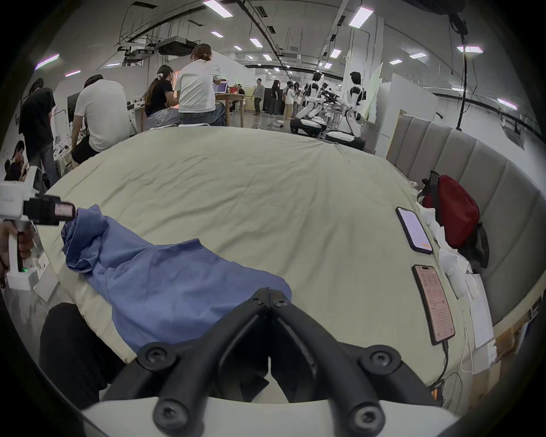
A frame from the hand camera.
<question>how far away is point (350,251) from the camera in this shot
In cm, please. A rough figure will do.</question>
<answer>25</answer>
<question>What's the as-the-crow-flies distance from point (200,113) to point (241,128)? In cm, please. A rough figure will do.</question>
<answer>63</answer>
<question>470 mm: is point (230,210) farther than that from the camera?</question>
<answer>No.</answer>
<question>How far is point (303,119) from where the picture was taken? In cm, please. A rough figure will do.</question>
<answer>322</answer>
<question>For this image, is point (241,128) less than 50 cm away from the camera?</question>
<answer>No.</answer>
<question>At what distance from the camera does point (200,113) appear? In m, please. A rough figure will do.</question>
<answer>1.18</answer>
